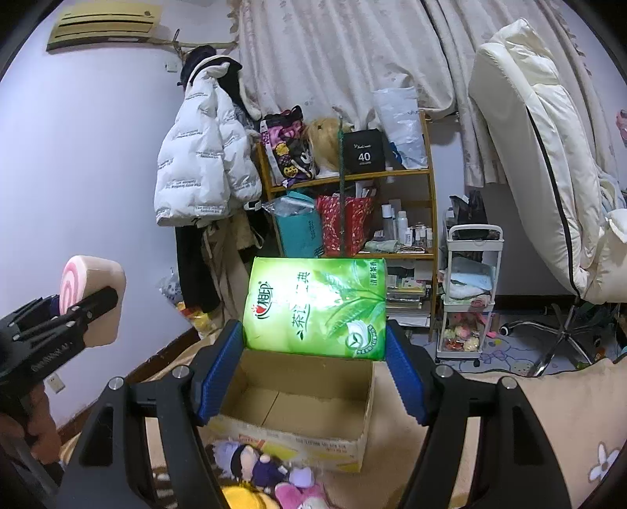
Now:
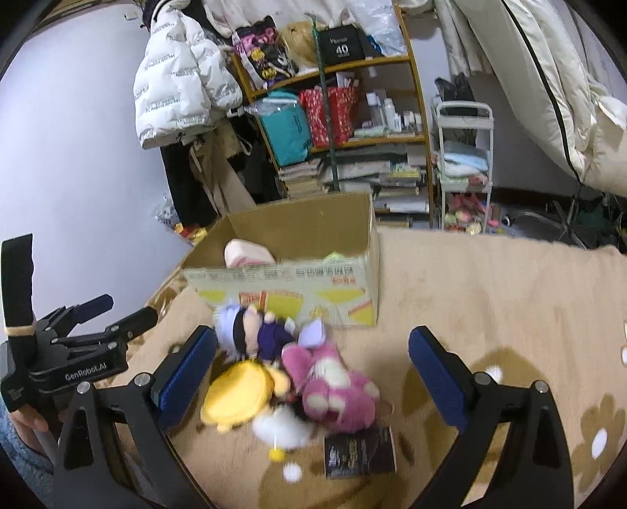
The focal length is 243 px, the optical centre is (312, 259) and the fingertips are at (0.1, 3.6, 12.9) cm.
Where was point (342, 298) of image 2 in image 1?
[333, 458]
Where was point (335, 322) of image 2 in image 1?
[323, 467]
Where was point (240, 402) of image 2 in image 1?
out of view
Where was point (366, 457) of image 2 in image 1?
out of view
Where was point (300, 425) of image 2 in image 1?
out of view
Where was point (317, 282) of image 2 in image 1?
[313, 447]
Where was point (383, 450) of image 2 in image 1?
out of view
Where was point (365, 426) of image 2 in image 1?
out of view
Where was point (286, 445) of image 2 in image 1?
out of view
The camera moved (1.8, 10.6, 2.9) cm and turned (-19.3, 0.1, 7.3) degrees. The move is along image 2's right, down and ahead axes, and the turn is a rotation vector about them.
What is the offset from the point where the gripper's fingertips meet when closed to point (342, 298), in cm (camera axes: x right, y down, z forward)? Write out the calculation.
Same point in image 1: (333, 458)
Lens distortion: too large to triangulate
Depth ≈ 25.1 cm
Right of the camera = (x - centre x) × depth / focal length = (342 - 312) × 25.1 / 243 = 3.1 cm
Down from the camera = (y - centre y) × depth / focal length = (298 - 259) × 25.1 / 243 = 4.0 cm
From the fingertips = (right, down, depth) - fingertips = (3.1, 4.0, 25.1) - (0.1, 3.6, 12.9) = (3.0, 0.4, 12.2) cm
Would the fingertips close on that exact spot? no
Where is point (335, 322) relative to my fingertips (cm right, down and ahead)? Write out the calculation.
Same point in image 1: (323, 467)
Lens distortion: too large to triangulate
Depth ≈ 28.3 cm
Right of the camera ≈ 2.7 cm
Down from the camera ≈ 7.5 cm
From the fingertips = (right, down, depth) - fingertips = (2.7, 7.5, 28.3) - (0.1, 3.6, 12.9) = (2.6, 3.9, 15.4) cm
Would the fingertips close on that exact spot? no
